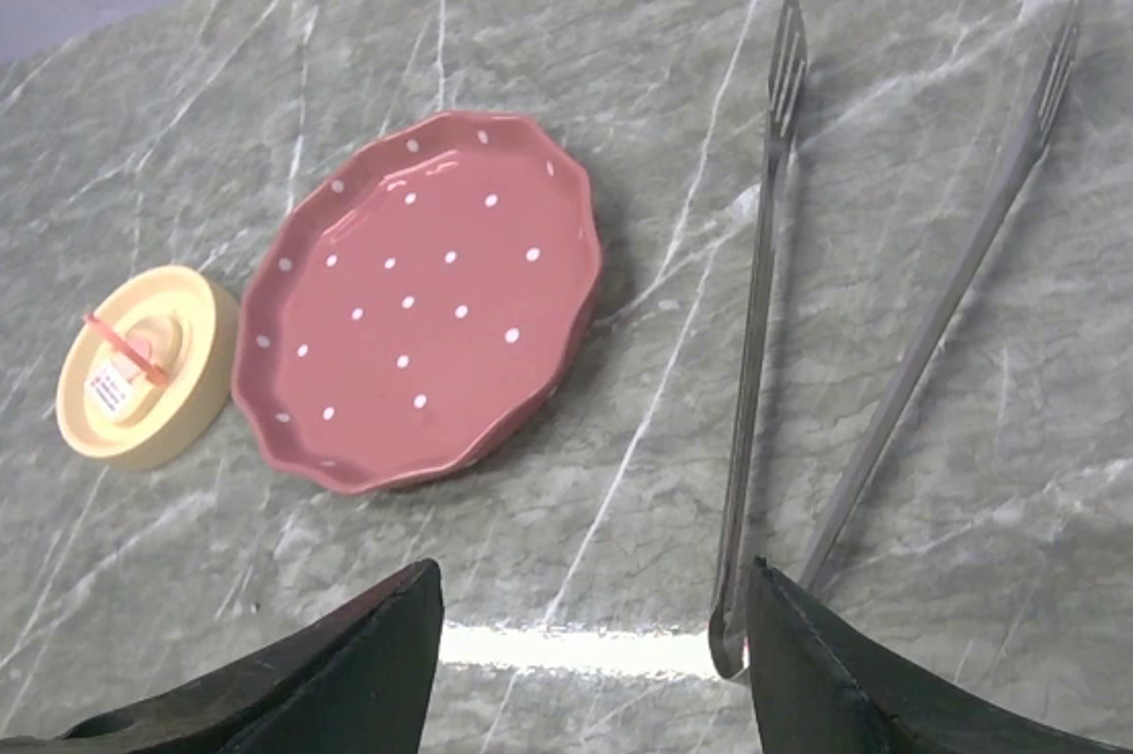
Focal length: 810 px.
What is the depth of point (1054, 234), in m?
0.29
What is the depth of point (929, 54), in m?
0.33
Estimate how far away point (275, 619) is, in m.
0.36
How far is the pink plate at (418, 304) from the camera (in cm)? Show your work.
True span ≈ 19.2 cm
Edges: (266, 458), (569, 156)
Apparent span = √((569 − 266)² + (458 − 156)²) = 428 px
Distance from the camera = focal length × true span ÷ apparent span = 810 × 19.2 ÷ 428 = 36.3 cm
